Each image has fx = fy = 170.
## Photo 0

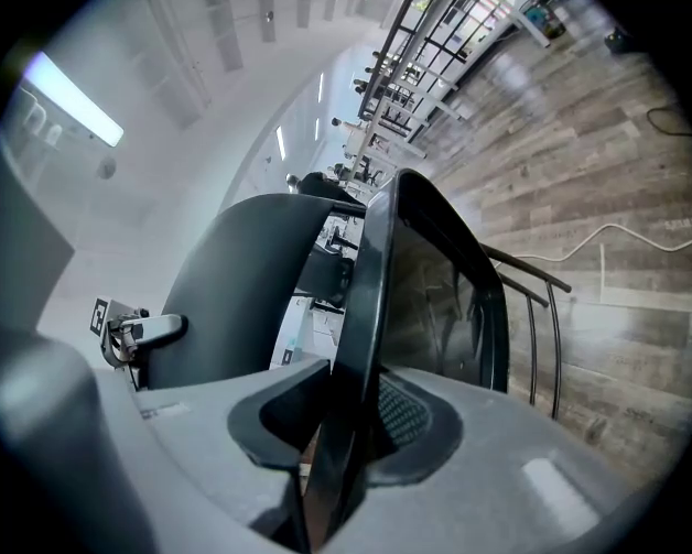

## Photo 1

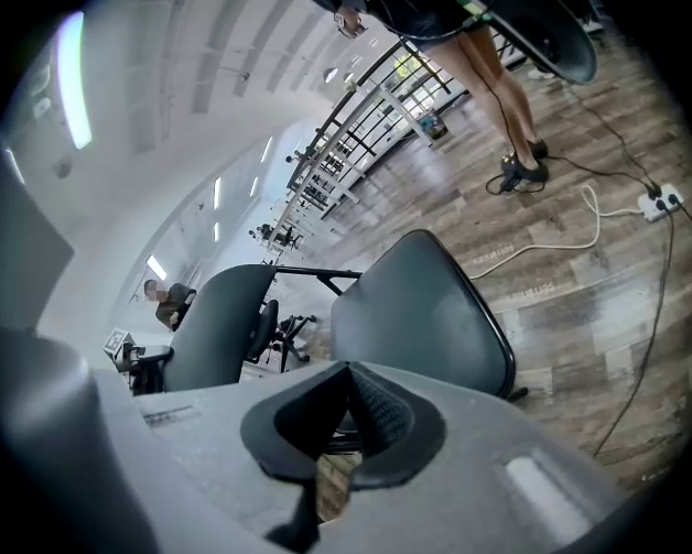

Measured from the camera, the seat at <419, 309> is 0.9 ft away.
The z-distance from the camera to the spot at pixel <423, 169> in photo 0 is 5.3 ft.
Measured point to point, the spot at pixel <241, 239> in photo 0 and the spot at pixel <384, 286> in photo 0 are 0.7 ft apart.
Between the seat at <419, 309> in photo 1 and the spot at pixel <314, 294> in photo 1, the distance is 5.5 ft.
